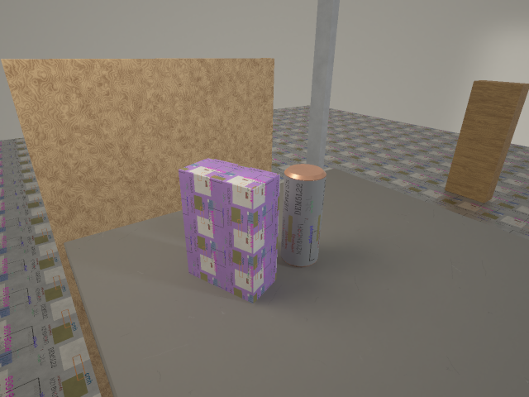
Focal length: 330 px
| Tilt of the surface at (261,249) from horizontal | 90° |
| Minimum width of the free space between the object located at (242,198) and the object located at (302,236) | 3.4 cm |
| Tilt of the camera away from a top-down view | 65° |
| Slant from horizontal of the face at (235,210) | 90° |
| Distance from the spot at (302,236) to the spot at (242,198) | 12.4 cm |
